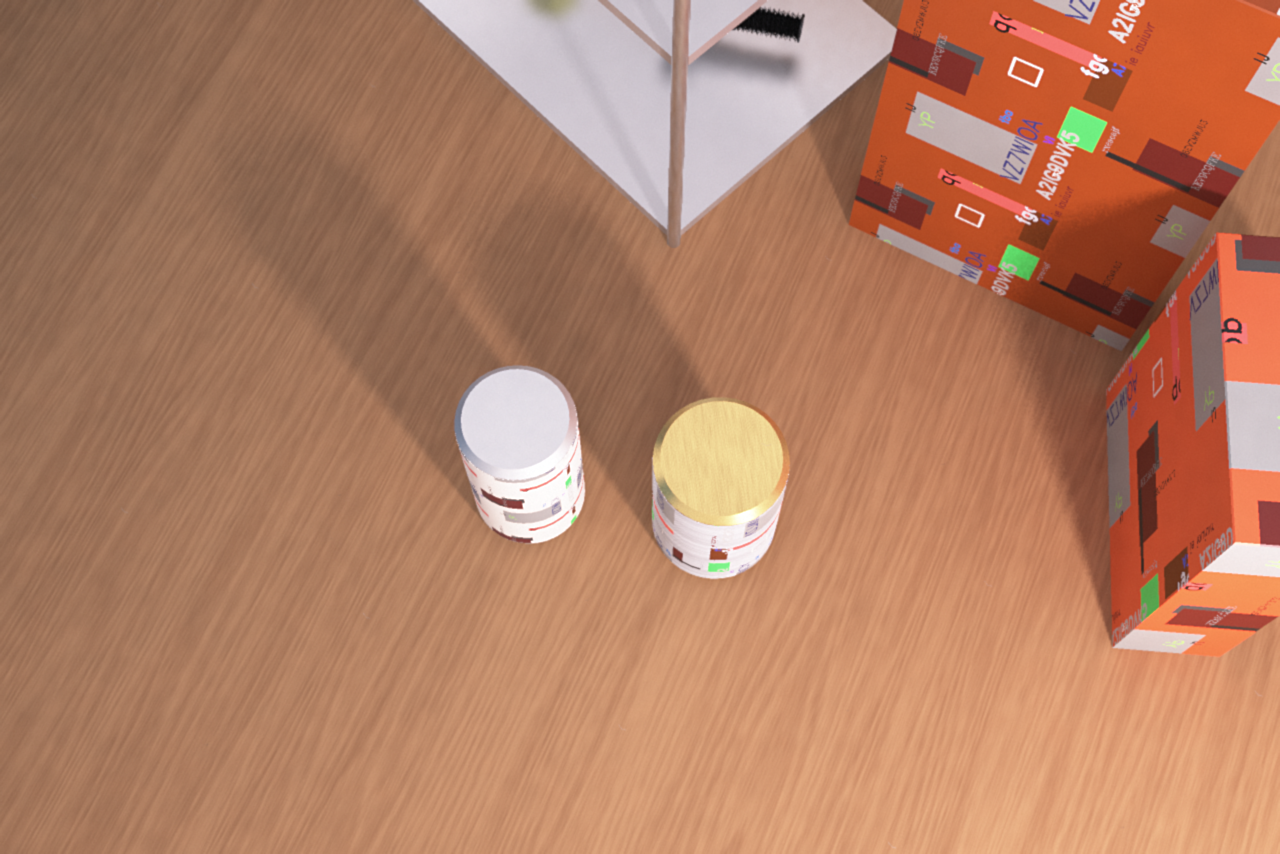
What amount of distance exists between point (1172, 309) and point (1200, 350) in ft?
0.19

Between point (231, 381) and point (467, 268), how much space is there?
0.16 meters

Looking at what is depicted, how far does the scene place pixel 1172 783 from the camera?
2.927 ft

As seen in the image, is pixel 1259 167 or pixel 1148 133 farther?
pixel 1259 167

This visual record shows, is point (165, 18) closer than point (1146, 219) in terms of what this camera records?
No

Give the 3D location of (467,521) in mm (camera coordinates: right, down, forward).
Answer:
(-104, 57, 951)

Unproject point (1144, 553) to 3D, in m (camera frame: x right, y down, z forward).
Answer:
(0.279, 0.070, 0.871)

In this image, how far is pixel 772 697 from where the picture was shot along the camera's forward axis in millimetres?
911

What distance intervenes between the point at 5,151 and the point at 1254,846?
0.89 meters

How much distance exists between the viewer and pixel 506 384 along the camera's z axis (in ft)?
2.79

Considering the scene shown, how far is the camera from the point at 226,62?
1071 millimetres

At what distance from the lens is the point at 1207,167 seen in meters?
0.80

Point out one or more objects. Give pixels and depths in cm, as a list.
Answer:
- box (1200,459): 78.8 cm

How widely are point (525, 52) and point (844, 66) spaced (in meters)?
0.21

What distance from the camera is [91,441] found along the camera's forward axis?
970 mm

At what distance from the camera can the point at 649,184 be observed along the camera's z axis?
102.6 cm

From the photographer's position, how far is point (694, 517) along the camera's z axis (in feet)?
2.75

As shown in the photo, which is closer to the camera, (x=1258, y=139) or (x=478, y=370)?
(x=1258, y=139)
